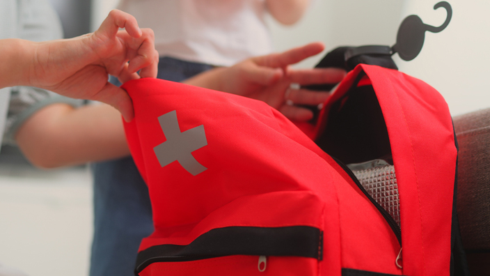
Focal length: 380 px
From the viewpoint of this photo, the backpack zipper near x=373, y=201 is 49 cm away.
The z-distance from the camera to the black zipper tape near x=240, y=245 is 46 cm.
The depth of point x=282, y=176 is 46 cm.
